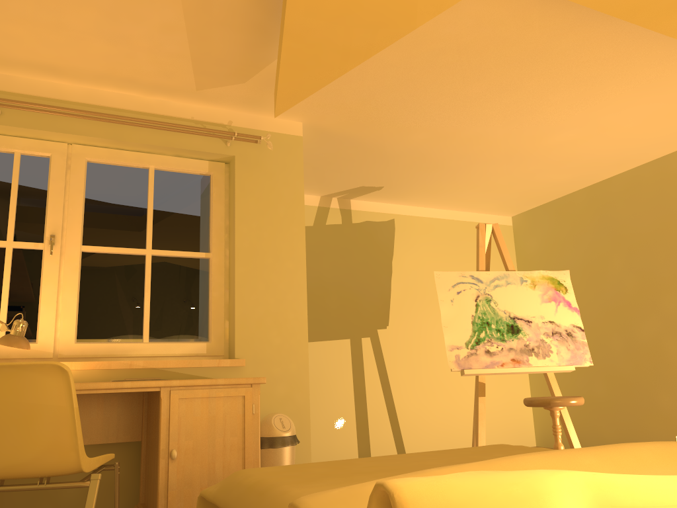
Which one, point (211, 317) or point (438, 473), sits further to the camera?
point (211, 317)

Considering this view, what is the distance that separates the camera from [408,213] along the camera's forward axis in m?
5.85

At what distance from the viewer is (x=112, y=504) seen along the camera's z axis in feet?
9.78

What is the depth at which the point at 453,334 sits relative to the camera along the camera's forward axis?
158 inches

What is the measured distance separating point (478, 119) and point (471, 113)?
0.38 feet

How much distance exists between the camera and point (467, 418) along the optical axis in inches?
221

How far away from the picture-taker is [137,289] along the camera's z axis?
3.41 metres

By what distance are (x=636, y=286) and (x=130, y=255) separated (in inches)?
159

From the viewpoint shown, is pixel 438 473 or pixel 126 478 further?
pixel 126 478

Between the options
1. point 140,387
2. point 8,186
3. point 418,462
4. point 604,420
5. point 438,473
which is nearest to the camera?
point 438,473

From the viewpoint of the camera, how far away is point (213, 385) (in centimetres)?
263

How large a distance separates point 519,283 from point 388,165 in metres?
1.40

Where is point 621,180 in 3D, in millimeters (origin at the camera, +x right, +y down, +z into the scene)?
(2488, -649, 5161)

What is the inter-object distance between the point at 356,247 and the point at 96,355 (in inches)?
111

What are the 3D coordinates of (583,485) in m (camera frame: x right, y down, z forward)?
(0.41, 0.39, 0.99)

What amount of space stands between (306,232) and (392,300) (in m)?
1.05

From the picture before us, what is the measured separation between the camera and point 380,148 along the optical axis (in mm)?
4422

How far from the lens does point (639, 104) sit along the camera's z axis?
3.87 metres

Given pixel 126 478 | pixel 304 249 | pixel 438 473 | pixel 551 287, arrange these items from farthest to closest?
pixel 551 287, pixel 304 249, pixel 126 478, pixel 438 473

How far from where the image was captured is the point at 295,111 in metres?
3.78

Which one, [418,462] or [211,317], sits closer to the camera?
[418,462]

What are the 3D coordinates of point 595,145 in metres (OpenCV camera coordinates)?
(1.98, -0.84, 4.52)

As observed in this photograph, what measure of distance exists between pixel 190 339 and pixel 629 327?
369 cm
